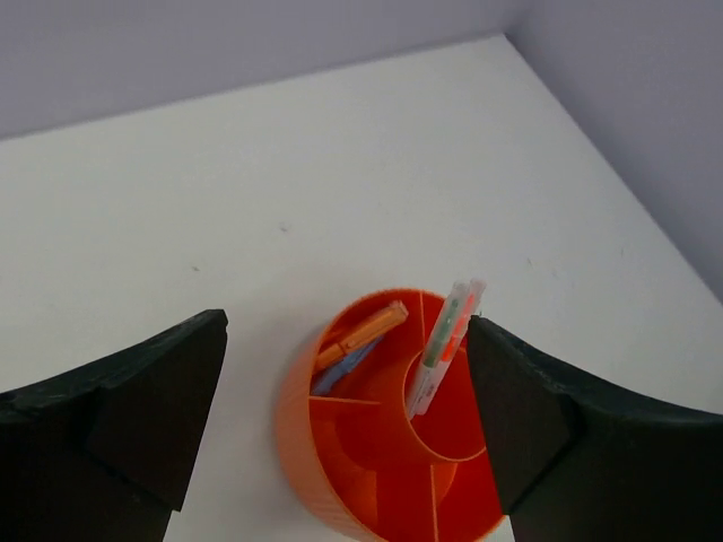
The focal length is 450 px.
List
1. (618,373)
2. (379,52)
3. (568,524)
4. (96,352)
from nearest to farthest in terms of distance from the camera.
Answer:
(568,524) < (96,352) < (618,373) < (379,52)

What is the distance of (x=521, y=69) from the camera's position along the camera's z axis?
639mm

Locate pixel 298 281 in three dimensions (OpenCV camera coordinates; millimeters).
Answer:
(-49, 5, 349)

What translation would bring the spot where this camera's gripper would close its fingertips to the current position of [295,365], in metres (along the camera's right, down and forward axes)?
(-0.032, 0.035, 0.104)

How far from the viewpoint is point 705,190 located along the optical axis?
62.3 cm

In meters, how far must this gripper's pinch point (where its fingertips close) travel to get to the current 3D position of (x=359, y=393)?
0.12

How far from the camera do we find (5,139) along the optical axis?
0.30 meters

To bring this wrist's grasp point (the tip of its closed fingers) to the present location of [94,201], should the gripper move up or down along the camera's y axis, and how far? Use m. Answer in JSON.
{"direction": "up", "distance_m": 0.068}

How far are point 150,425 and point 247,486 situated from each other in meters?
0.20

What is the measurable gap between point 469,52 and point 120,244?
0.51 m

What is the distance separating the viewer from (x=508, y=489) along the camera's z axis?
107 millimetres

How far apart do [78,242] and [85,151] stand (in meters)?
0.07

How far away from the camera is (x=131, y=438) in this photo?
9.0cm

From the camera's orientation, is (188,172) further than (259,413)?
Yes

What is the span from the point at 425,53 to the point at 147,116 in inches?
13.98

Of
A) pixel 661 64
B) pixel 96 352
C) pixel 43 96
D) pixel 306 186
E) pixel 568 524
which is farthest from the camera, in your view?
pixel 661 64

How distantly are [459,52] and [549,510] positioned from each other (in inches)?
24.20

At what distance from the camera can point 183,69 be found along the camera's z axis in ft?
1.19

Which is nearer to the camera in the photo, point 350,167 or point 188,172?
point 188,172

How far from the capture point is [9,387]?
24.5 centimetres

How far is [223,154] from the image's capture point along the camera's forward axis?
1.204 ft

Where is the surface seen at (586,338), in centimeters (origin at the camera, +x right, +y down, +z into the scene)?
(23.7, 6.6, 46.3)

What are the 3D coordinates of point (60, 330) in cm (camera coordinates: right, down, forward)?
(-18.3, 3.4, 26.7)

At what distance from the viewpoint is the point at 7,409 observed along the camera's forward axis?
6.6 cm

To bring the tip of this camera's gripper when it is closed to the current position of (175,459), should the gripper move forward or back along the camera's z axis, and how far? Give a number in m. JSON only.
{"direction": "back", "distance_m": 0.037}

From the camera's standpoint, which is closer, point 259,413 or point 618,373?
point 259,413

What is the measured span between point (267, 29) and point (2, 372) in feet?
1.07
